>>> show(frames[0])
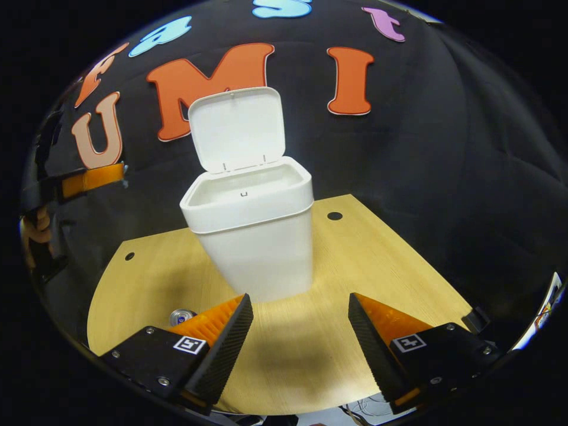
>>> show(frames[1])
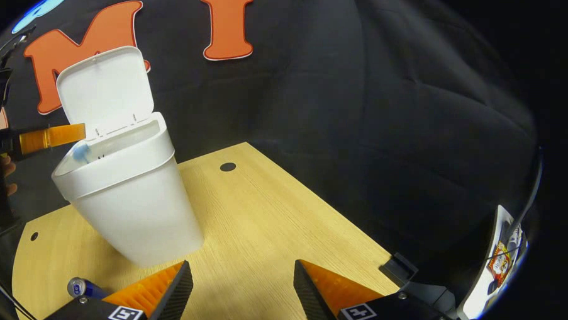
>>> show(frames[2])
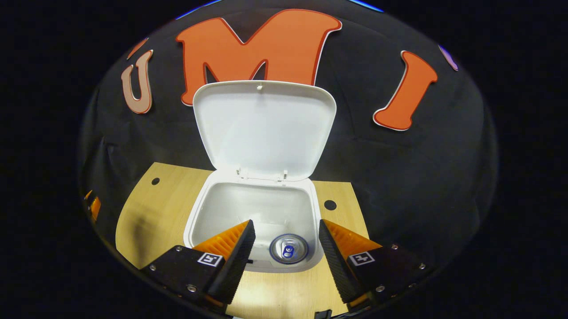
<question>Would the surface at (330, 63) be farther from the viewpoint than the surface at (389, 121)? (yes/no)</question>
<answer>No.</answer>
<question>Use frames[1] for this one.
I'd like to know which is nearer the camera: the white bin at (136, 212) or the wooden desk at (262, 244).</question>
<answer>The white bin.</answer>
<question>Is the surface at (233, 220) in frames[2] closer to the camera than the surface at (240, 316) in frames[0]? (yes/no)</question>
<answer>No.</answer>
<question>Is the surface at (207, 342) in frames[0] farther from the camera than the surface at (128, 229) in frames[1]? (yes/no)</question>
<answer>No.</answer>
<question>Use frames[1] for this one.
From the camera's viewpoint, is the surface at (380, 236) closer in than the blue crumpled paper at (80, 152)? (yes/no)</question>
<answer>No.</answer>
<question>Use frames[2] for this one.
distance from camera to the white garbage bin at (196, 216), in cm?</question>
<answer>17.4 cm.</answer>
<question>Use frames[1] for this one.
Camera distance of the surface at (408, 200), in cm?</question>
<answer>65.1 cm.</answer>
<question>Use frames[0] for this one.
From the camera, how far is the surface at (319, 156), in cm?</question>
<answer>60.3 cm.</answer>
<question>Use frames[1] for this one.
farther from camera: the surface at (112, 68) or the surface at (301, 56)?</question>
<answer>The surface at (301, 56).</answer>
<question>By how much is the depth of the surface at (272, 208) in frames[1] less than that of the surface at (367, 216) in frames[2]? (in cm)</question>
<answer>18.1 cm.</answer>
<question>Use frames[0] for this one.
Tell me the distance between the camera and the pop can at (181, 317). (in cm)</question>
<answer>24.9 cm.</answer>
